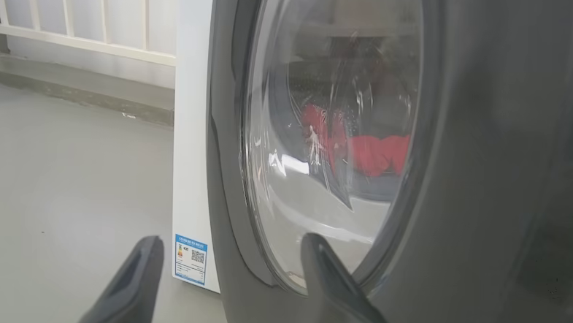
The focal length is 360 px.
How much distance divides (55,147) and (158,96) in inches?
18.94

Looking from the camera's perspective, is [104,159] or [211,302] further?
[104,159]

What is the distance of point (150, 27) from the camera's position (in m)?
1.468

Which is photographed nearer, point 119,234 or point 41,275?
point 41,275

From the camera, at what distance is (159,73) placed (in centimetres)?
158.8

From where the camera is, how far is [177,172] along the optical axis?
0.603 meters

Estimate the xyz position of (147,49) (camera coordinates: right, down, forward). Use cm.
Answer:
(-58.4, -47.3, 151.0)

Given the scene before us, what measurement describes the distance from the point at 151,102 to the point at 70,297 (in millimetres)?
960

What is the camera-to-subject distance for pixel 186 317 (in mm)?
655

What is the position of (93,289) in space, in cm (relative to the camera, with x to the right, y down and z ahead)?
(-40.0, 26.5, 66.7)

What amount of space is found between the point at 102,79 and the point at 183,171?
1241 millimetres

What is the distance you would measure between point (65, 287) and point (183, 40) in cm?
55.0

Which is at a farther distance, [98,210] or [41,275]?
[98,210]

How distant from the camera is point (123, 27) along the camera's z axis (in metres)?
1.475

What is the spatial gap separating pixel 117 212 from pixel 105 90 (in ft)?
2.545

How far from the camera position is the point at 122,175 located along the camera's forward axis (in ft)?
3.537

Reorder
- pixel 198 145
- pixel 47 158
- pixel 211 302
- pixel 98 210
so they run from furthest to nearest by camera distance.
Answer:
pixel 47 158, pixel 98 210, pixel 211 302, pixel 198 145

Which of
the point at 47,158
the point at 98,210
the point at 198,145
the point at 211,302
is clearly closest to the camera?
the point at 198,145

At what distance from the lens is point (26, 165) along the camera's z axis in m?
1.034

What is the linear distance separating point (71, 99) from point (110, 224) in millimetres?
933

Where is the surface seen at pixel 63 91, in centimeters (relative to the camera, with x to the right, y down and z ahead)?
(-97.8, -31.4, 149.1)

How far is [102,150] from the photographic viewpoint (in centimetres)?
119.6

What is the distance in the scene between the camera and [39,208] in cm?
86.0
